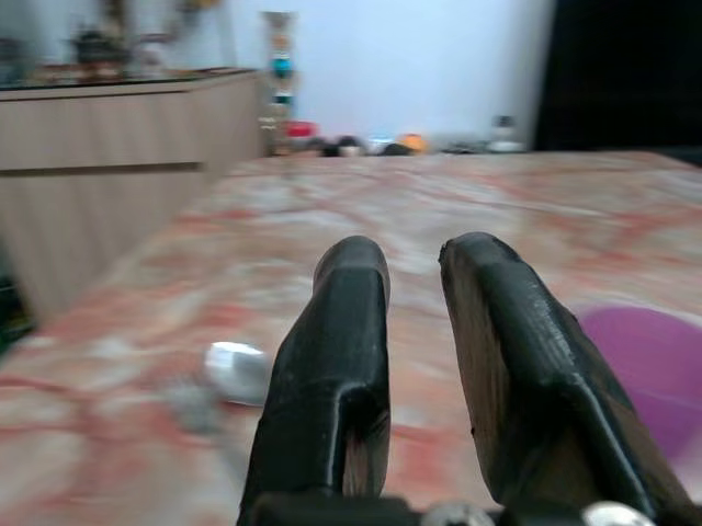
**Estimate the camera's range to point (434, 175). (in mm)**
800 millimetres

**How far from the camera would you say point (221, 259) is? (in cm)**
47.2 centimetres

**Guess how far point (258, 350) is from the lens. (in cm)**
32.0 centimetres

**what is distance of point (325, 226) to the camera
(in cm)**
55.0 centimetres

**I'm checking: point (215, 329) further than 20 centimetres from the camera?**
yep

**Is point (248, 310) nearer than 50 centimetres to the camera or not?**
yep

